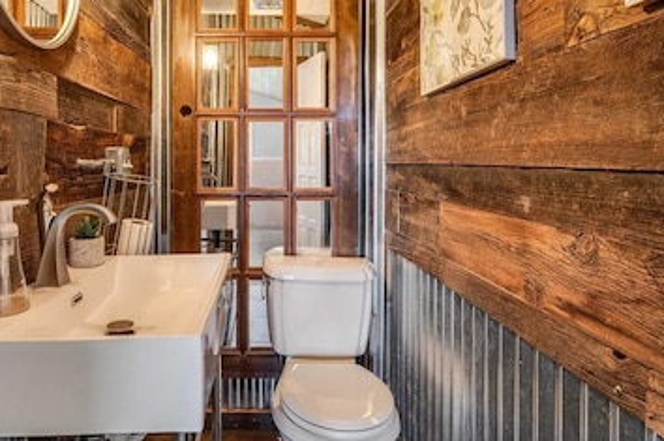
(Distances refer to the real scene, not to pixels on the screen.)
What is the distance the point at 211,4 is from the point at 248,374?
5.90 feet

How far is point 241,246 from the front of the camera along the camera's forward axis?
2.26 metres

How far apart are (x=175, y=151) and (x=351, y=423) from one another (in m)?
1.41

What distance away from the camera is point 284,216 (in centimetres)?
227

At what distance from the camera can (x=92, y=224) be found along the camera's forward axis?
1333 millimetres

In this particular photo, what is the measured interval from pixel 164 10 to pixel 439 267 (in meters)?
1.70

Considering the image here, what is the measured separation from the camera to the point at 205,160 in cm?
220

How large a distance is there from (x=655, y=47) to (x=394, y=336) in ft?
5.38

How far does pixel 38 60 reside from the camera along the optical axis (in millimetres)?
1045

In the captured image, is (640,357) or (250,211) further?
(250,211)

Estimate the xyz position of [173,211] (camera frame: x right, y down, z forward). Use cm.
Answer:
(-79, -5, 220)

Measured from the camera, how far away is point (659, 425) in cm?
83

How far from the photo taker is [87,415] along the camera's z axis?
2.61ft

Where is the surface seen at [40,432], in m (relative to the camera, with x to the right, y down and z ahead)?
(-0.51, 0.36, 0.78)

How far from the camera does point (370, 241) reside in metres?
2.32

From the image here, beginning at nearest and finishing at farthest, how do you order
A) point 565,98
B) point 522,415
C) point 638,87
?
point 638,87 → point 565,98 → point 522,415

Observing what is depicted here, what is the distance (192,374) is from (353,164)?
1575 mm

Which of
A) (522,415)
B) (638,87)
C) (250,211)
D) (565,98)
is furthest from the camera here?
(250,211)

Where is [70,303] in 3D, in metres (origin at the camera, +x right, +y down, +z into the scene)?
(-0.62, 0.19, 1.04)

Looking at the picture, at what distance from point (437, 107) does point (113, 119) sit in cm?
119

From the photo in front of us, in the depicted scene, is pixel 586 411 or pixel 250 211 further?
pixel 250 211

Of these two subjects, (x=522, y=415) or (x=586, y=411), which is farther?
(x=522, y=415)

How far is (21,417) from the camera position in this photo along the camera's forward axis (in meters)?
0.77
